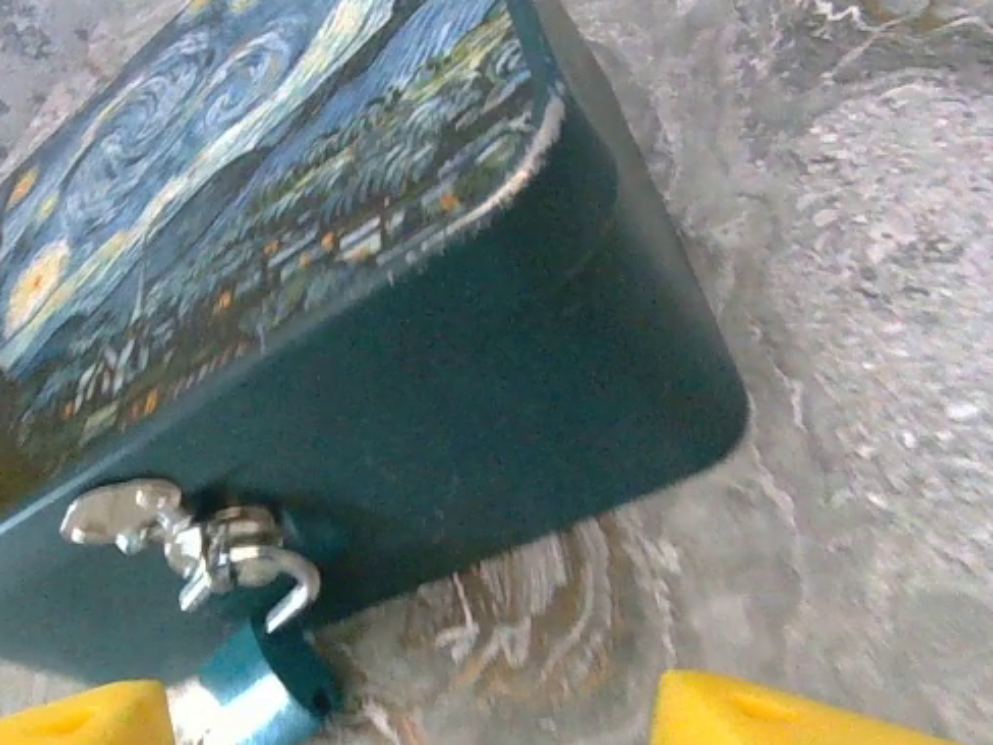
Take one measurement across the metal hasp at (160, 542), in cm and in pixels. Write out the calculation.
Real size ≈ 4.5 cm
Opposite edges: (65, 516), (318, 586)
Apparent size = √((318 - 65)² + (586 - 516)²) = 263 px
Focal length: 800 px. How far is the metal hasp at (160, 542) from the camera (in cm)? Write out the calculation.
Distance = focal length × real size / apparent size = 800 × 4.5 / 263 = 13.7 cm
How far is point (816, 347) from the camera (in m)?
0.135
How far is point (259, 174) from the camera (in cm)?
12.3
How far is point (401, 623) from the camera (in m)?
0.163
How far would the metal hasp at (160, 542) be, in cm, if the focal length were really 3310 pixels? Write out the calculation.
Distance = focal length × real size / apparent size = 3310 × 4.5 / 263 = 56.6 cm
